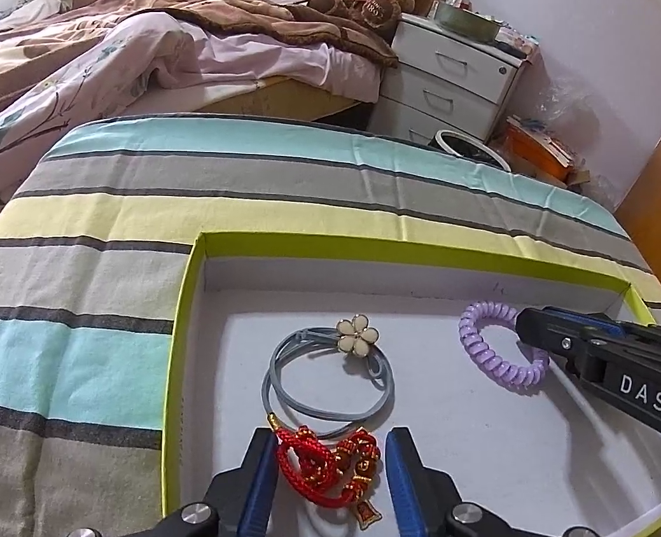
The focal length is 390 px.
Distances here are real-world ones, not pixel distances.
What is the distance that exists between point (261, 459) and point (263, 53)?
2.924 ft

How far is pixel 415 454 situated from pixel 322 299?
96mm

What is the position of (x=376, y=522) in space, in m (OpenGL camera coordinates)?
(0.016, -0.086, -0.113)

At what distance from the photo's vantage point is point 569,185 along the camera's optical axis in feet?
4.199

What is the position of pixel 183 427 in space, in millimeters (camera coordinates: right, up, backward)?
(-47, -49, -110)

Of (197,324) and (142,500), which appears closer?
(142,500)

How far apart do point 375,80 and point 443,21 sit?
0.300 m

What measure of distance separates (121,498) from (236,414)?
53 mm

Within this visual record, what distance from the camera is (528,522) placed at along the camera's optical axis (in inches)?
4.71

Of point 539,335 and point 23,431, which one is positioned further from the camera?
point 539,335

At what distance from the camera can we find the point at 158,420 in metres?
0.125

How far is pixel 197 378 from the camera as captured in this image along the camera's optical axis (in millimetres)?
136

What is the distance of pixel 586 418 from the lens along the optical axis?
164mm

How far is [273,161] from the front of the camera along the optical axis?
10.65 inches

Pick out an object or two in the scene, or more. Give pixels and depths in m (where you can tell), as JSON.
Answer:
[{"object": "purple spiral coil band", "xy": [466, 337]}, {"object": "cream flower", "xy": [358, 335], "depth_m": 0.154}, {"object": "rumpled duvet", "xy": [85, 71], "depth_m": 0.433}, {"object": "red knotted-cord bracelet", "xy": [320, 465]}]

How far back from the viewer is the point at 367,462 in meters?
0.122

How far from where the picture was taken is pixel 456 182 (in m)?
0.311

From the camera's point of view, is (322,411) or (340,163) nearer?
(322,411)
